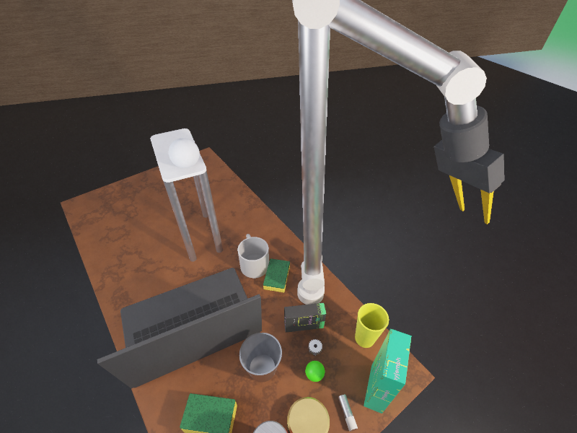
Can you tell if the surface at (454, 67) is more than 73 cm away from the camera? (yes/no)
=> no
Is distance camera to the sponge at pixel (208, 414) smaller than 42 cm? (yes/no)
=> no
The gear at pixel (314, 345) or the surface at (546, 294): which one is nearer the camera?
=> the gear at pixel (314, 345)
